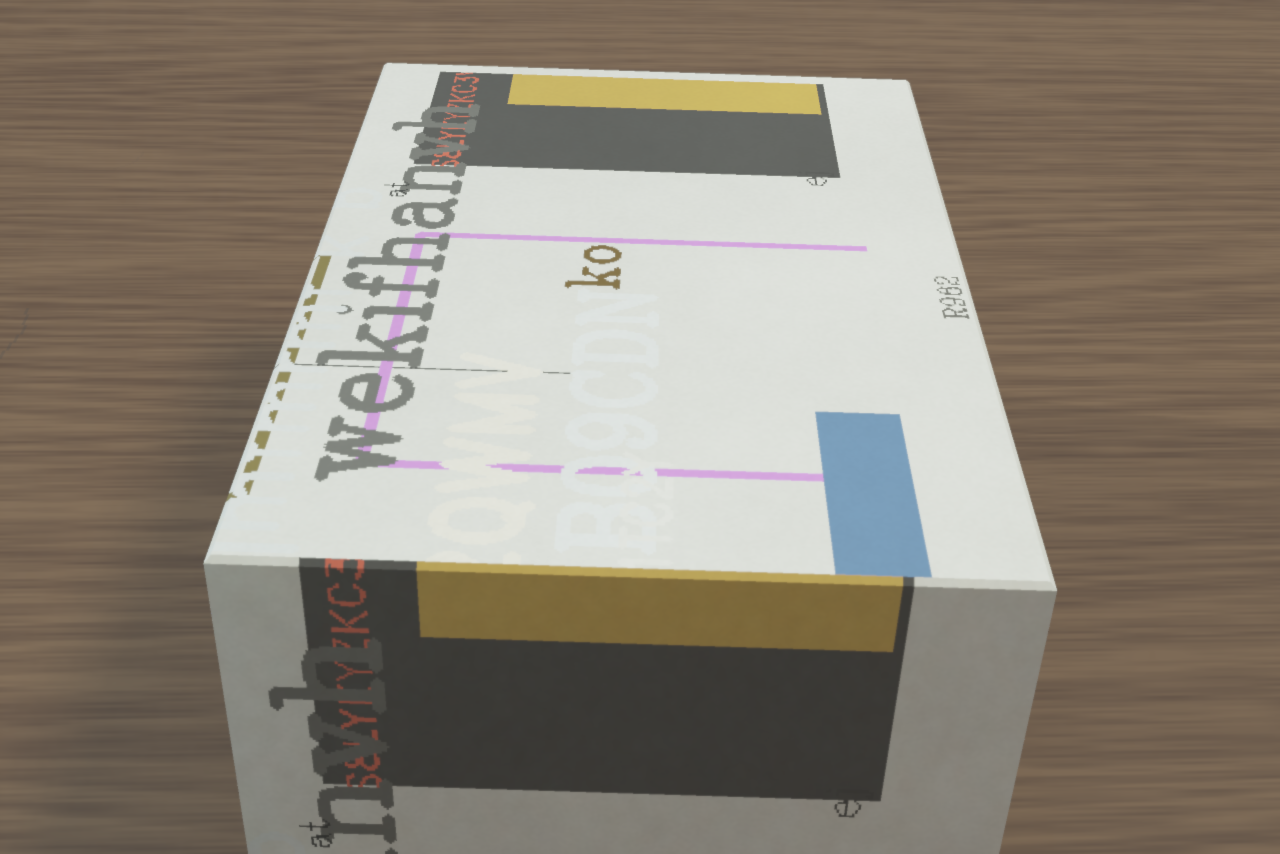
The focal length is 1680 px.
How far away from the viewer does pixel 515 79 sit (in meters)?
0.32

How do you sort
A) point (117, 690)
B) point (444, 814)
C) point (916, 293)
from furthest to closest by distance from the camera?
point (117, 690) → point (916, 293) → point (444, 814)

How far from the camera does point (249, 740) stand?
0.716 ft

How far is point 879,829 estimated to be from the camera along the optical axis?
0.23m

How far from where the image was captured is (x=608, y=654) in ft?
0.69

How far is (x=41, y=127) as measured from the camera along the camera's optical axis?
46.1 cm

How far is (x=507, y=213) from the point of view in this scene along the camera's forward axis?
0.28 m

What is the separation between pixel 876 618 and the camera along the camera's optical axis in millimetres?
205

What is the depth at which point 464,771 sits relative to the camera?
0.725ft

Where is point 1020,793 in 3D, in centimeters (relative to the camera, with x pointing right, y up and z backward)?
(6.1, -5.9, -26.8)

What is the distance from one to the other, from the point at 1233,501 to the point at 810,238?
11.9 centimetres

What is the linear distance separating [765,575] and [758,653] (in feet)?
0.04

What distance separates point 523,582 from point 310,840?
5.6 cm

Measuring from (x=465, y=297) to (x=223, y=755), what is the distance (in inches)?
3.33

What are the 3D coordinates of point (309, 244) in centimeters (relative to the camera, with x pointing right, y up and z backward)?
(-8.1, 4.5, -41.0)

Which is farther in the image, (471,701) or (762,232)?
(762,232)

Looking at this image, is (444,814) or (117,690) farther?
(117,690)
